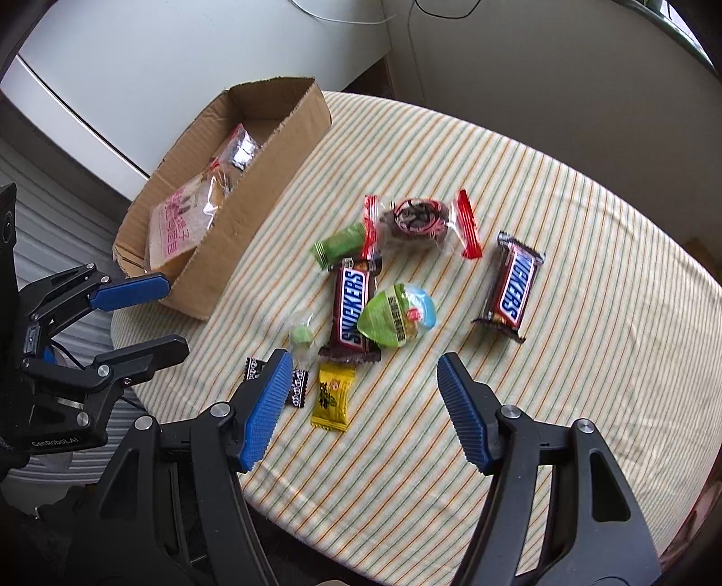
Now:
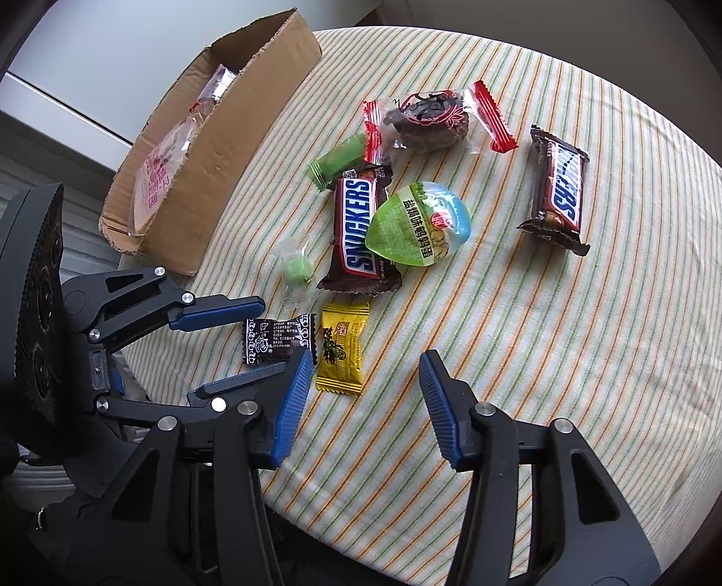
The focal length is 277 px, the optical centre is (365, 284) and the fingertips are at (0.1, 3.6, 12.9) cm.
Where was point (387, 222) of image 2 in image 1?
[374, 313]
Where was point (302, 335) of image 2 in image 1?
[296, 384]
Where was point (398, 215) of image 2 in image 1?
[383, 308]
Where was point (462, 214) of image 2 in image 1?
[430, 310]
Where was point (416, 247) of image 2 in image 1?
[394, 333]
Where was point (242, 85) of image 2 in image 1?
[263, 161]
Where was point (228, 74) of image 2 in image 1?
[247, 138]
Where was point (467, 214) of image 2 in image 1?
[434, 309]
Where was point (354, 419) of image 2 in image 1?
[339, 449]
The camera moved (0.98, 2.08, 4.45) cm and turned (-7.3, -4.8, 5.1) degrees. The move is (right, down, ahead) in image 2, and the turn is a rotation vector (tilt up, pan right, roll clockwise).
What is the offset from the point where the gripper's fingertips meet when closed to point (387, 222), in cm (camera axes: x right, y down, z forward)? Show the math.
Match in image 1: (374, 313)
Lens distortion: small
Without the rotation = (374, 313) rotated by (7.3, 4.8, -5.1) degrees = (398, 276)
Shift in y = 276 - 222 = 54 px
Pixels from centre = 276 - 284 = -8 px
Depth = (focal length * move down - pixels from centre * move ahead) / shift = (277 * 2.08 - (-8) * 4.45) / 54 = (576.16 - (-35.6)) / 54 = 611.76 / 54 = 11.3 cm
Right of the camera = (x - centre x) * depth / focal length = (387 - 365) * 11.3 / 277 = 0.9 cm
Down from the camera = (y - centre y) * depth / focal length = (222 - 284) * 11.3 / 277 = -2.5 cm
Offset = (right, down, depth) - fingertips = (0.9, -2.5, 11.3) - (0.1, 3.6, 12.9) = (0.8, -6.1, -1.6) cm
Would the fingertips close on that exact spot? no
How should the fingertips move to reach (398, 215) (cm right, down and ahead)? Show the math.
Match in image 1: (383, 308)
Lens distortion: small
Without the rotation = (383, 308) rotated by (7.3, 4.8, -5.1) degrees = (407, 270)
Shift in y = 270 - 215 = 55 px
Pixels from centre = 270 - 284 = -14 px
Depth = (focal length * move down - pixels from centre * move ahead) / shift = (277 * 2.08 - (-14) * 4.45) / 55 = (576.16 - (-62.3)) / 55 = 638.46 / 55 = 11.6 cm
Right of the camera = (x - centre x) * depth / focal length = (398 - 365) * 11.6 / 277 = 1.4 cm
Down from the camera = (y - centre y) * depth / focal length = (215 - 284) * 11.6 / 277 = -2.9 cm
Offset = (right, down, depth) - fingertips = (1.4, -2.9, 11.6) - (0.1, 3.6, 12.9) = (1.3, -6.5, -1.3) cm
Would the fingertips close on that exact spot? no
